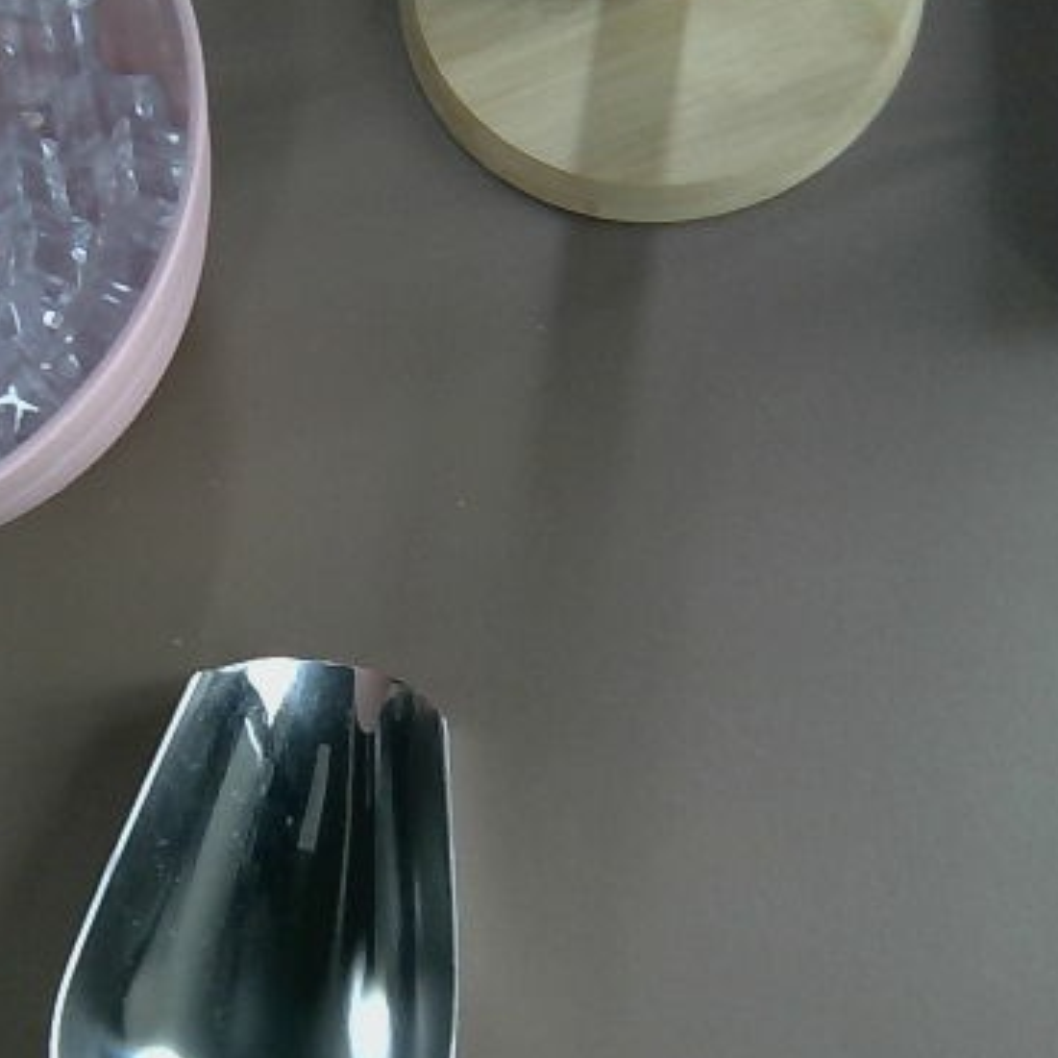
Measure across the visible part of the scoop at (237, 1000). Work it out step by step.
Actual size ≈ 9.6 cm
Endpoints: (56, 1000), (456, 1000)
Size in the image = 456 − 56 = 400 px
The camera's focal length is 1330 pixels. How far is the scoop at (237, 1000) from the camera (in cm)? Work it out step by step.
Distance from the camera = focal length × actual size ÷ size in the image = 1330 × 9.6 ÷ 400 = 31.9 cm
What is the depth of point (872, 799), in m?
0.35
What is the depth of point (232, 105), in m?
0.40
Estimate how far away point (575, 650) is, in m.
0.36
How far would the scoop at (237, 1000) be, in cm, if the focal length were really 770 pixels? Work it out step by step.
Distance from the camera = focal length × actual size ÷ size in the image = 770 × 9.6 ÷ 400 = 18.5 cm
